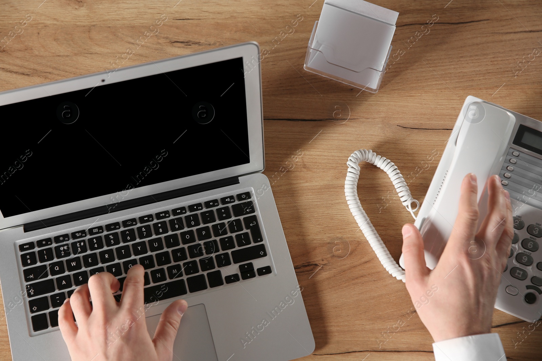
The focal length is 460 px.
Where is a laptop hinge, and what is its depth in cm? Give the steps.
Position in the image: (130, 204)
Opposite edges: (24, 227), (237, 178)
Apparent size = sqrt((237 - 24)^2 + (227 - 178)^2) = 219 px
Real size: about 25.2 cm
Depth = focal length * real size / apparent size = 460 * 25.2 / 219 = 52.9 cm
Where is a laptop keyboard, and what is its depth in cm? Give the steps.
Position in the image: (149, 245)
Opposite edges: (21, 277), (260, 234)
Apparent size = sqrt((260 - 21)^2 + (277 - 234)^2) = 243 px
Real size: about 27.2 cm
Depth = focal length * real size / apparent size = 460 * 27.2 / 243 = 51.5 cm
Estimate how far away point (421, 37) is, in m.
0.613
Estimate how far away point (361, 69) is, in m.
0.578
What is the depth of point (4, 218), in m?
0.506
